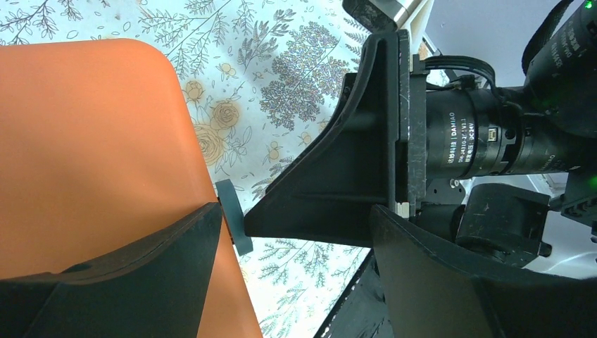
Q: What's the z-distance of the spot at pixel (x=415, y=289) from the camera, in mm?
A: approximately 93 millimeters
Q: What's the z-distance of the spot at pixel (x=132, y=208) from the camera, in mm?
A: approximately 135 millimeters
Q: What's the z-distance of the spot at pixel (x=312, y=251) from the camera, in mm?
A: approximately 349 millimeters
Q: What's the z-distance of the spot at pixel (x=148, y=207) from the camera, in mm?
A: approximately 137 millimeters
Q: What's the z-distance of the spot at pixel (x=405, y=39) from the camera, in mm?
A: approximately 134 millimeters
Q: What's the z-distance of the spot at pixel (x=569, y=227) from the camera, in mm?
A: approximately 279 millimeters
